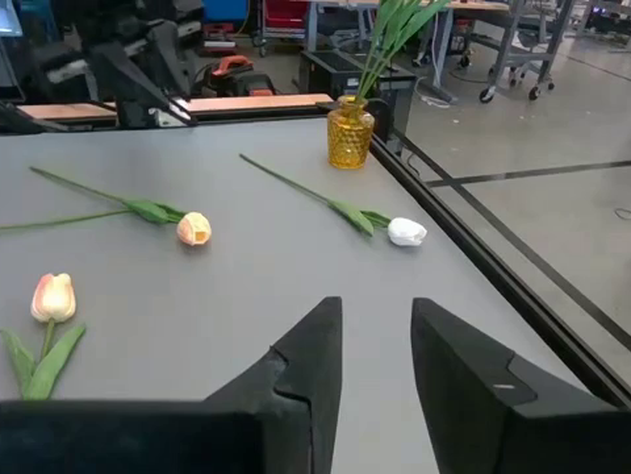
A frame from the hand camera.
[request] Under 270 cm from the camera, the point at (614, 316)?
[a] Yes [b] No
[reply] a
[request] Under 200 cm from the camera, the point at (267, 40)?
[a] Yes [b] No
[reply] b
[request] Under 200 cm from the camera, the point at (257, 29)?
[a] Yes [b] No
[reply] b
[request] Under 28 cm from the camera, the point at (104, 157)?
[a] No [b] Yes
[reply] a
[request] Under 70 cm from the camera, the point at (314, 261)?
[a] Yes [b] No
[reply] a
[request] Under 1000 cm from the camera, the point at (604, 26)?
[a] No [b] Yes
[reply] b
[request] Q: distance between the point at (257, 29) and the point at (314, 261)?
[a] 367 cm [b] 194 cm [c] 103 cm [d] 694 cm
[reply] a
[request] Give me the depth of the point at (525, 59).
[a] 346 cm [b] 710 cm [c] 1456 cm [d] 2984 cm
[reply] a
